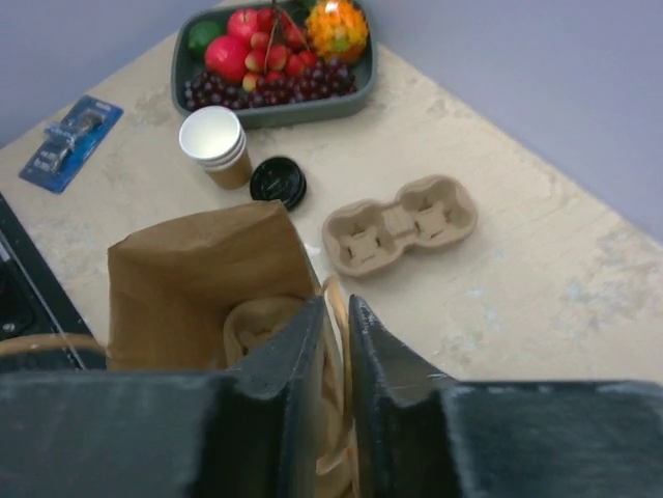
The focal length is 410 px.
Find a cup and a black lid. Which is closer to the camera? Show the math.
Cup: at (212, 137), depth ≈ 58.1 cm
Black lid: at (277, 181), depth ≈ 64.7 cm
Compare the depths: 58.1 < 64.7
Answer: cup
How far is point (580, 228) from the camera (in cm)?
60.6
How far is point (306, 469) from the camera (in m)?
0.08
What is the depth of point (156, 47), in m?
0.82
